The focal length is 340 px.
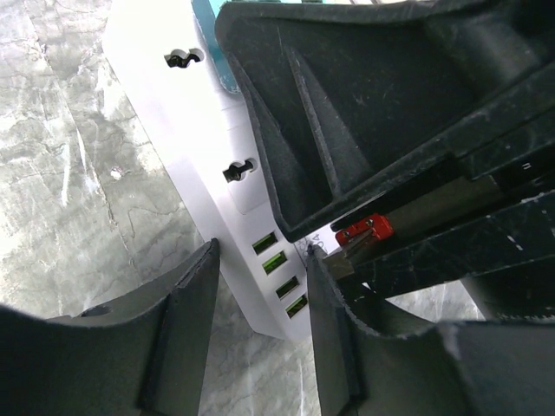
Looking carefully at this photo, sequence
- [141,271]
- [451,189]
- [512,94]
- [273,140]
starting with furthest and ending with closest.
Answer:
[141,271] → [273,140] → [451,189] → [512,94]

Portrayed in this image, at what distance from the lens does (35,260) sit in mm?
123

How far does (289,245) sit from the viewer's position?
14.9cm

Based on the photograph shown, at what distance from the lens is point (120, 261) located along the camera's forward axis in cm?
13.9

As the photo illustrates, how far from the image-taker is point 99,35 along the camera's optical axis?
146mm

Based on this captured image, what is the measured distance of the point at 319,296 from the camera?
0.10 metres

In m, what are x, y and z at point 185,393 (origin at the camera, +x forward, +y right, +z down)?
(0.093, -0.025, 0.051)

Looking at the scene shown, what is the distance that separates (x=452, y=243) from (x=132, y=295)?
7.8cm

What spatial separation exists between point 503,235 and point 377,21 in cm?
5.3

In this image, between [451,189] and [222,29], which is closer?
[451,189]

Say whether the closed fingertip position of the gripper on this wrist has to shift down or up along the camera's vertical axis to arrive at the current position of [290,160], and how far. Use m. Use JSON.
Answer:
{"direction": "up", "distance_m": 0.034}

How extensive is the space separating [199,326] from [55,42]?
0.13 meters

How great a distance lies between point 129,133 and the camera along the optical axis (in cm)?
14.8

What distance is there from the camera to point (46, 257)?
0.412 feet

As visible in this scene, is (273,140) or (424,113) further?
(273,140)

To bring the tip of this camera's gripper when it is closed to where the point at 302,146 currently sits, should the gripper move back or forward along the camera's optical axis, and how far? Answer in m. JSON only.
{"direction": "back", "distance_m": 0.045}

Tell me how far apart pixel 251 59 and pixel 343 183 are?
5.6 centimetres

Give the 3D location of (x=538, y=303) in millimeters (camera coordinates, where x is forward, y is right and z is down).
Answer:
(72, 56, 20)

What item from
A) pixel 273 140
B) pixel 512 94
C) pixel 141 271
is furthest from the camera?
pixel 141 271

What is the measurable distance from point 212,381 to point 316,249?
79 mm

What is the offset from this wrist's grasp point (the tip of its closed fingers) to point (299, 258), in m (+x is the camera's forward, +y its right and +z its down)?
(0.002, 0.016, 0.004)

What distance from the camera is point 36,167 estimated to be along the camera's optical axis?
12.8cm

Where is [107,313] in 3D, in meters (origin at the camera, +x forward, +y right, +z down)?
(0.072, -0.036, 0.022)

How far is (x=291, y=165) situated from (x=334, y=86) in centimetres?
2.8

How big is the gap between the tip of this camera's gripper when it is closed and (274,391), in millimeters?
75

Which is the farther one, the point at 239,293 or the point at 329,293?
the point at 239,293

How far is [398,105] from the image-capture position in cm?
7.7
